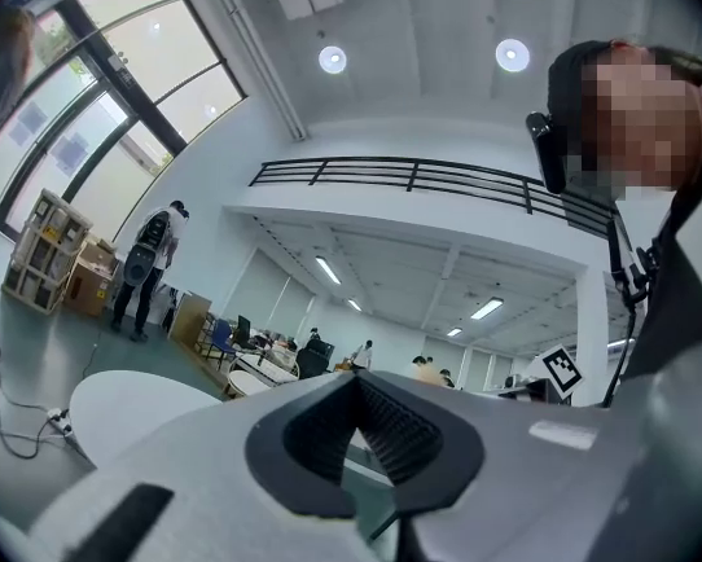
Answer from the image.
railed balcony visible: 1.
